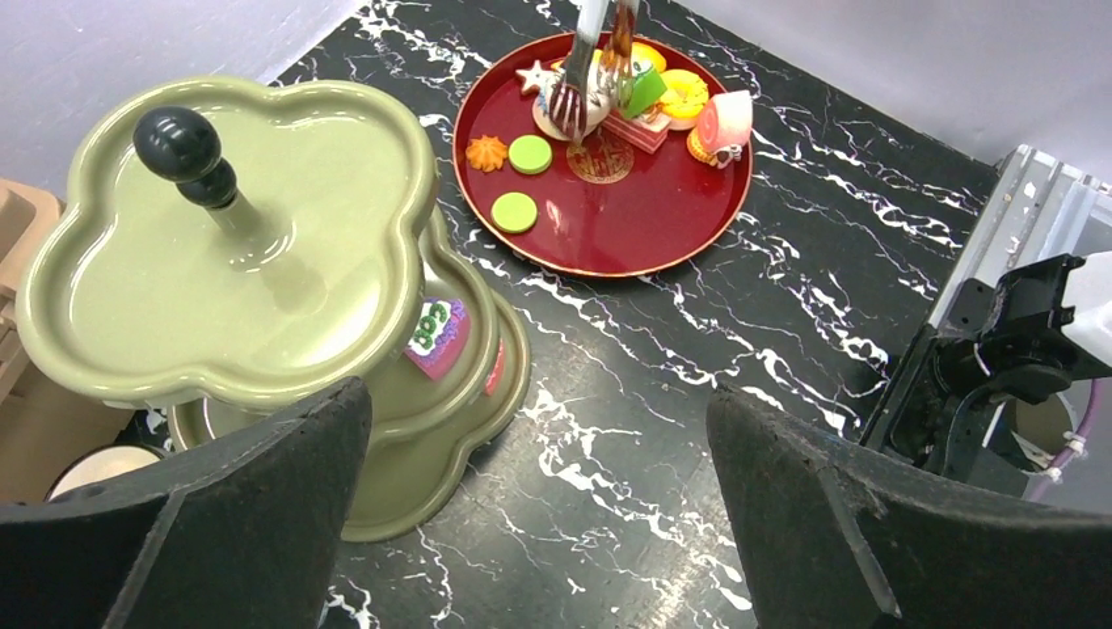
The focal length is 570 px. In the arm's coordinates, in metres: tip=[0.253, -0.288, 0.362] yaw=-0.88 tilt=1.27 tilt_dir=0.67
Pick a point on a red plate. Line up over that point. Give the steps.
Red plate: at (623, 228)
Where the gripper would land: (525, 501)
Error right in the picture ≈ 0.095 m
Error up in the picture ≈ 0.258 m
Picture right, in the arm's axes = (cos(yaw), sin(yaw)) = (cos(-0.88), sin(-0.88)) = (0.637, -0.771)
Picture up, in the arm's axes = (-sin(yaw), cos(yaw)) = (0.771, 0.637)
Move = error right × picture right + error up × picture up = 0.095 × (0.637, -0.771) + 0.258 × (0.771, 0.637) = (0.259, 0.091) m
New position = tip + move = (0.253, -0.288) + (0.259, 0.091) = (0.512, -0.197) m
Distance to move = √(0.259² + 0.091²) = 0.275 m
Lined up before the move (within 0.02 m)? 0.275 ≥ 0.02, so no
